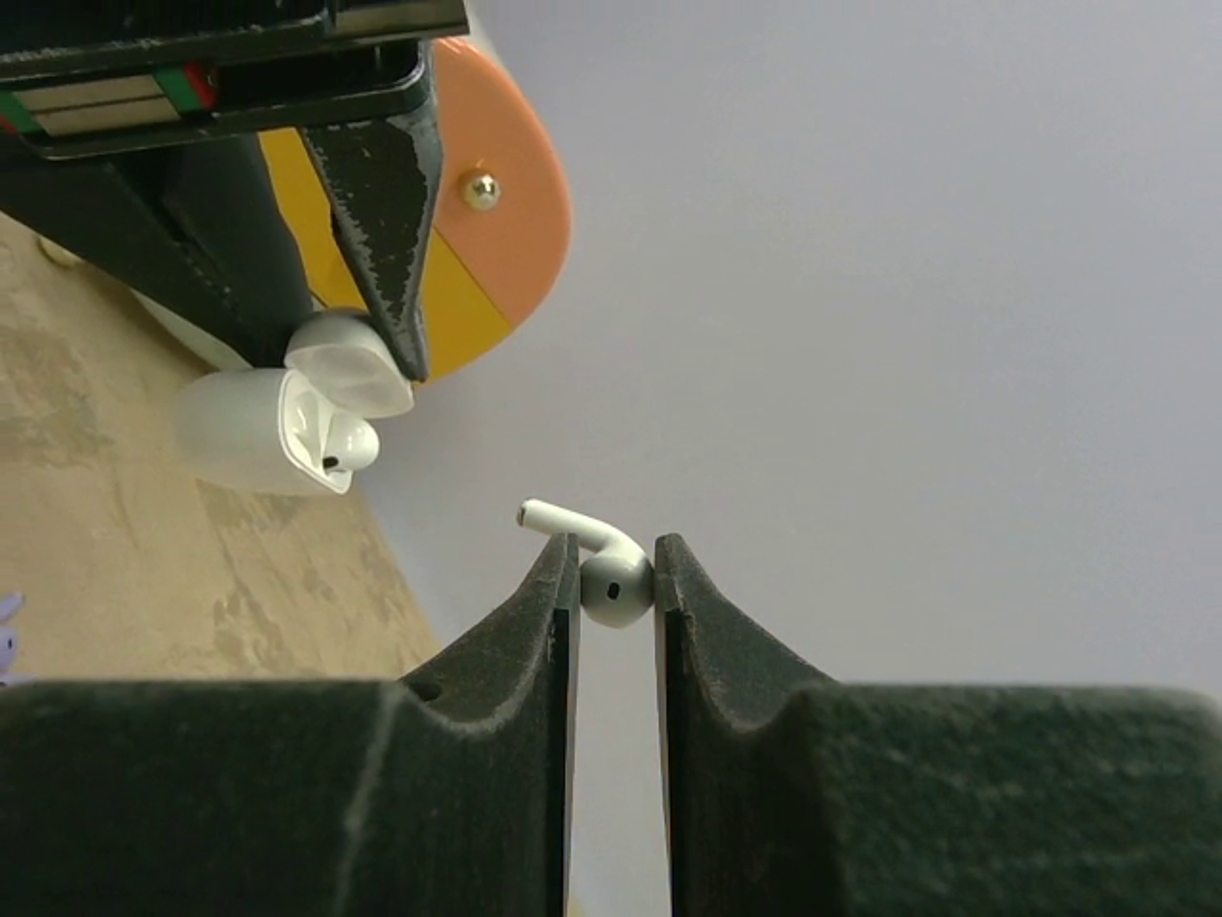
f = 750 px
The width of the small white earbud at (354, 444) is 1.3cm.
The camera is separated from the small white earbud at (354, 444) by 17.8cm.
